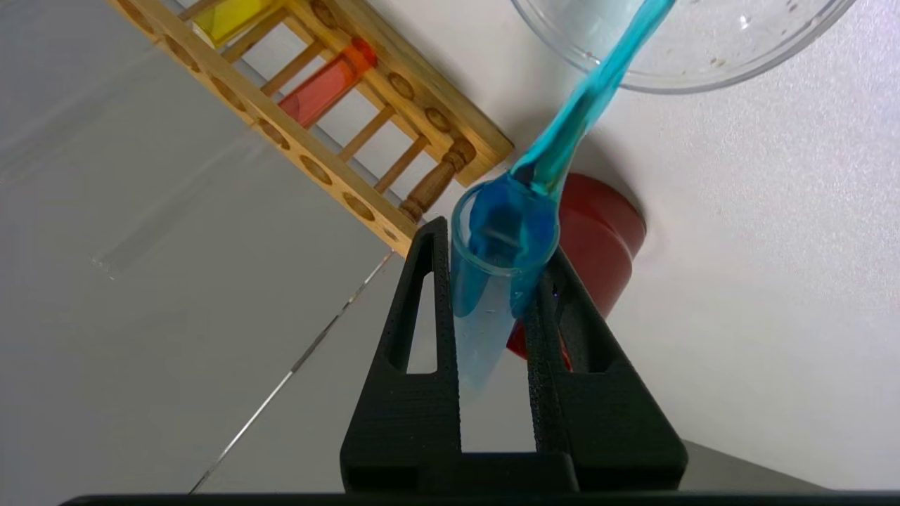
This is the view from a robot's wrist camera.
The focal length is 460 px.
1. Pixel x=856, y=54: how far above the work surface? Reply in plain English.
Relative to the work surface, the height of pixel x=856, y=54 is 0 mm.
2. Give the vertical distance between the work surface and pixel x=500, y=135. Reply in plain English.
Pixel x=500, y=135 is 0 mm above the work surface.
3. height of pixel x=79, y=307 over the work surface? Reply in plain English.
Pixel x=79, y=307 is 252 mm above the work surface.
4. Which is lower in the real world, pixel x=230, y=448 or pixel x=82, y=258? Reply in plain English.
The one that's lower is pixel x=82, y=258.
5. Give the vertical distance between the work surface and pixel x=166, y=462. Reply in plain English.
Pixel x=166, y=462 is 310 mm above the work surface.
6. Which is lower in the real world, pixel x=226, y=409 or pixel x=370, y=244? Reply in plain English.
The one that's lower is pixel x=370, y=244.
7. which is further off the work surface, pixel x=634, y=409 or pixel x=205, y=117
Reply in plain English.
Of pixel x=634, y=409 and pixel x=205, y=117, pixel x=634, y=409 is higher.
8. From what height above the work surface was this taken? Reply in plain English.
The lens's height over the work surface is 154 mm.
